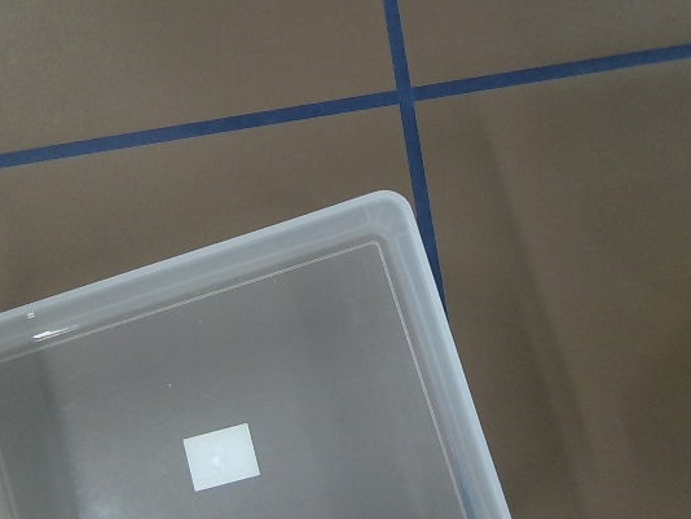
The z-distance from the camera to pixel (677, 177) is 15.9 in.
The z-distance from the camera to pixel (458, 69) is 16.2 in.
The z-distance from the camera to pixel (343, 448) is 15.8 in.
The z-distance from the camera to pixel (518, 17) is 16.2 in.
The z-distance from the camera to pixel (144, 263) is 16.1 in.
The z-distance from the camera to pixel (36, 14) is 16.5 in.
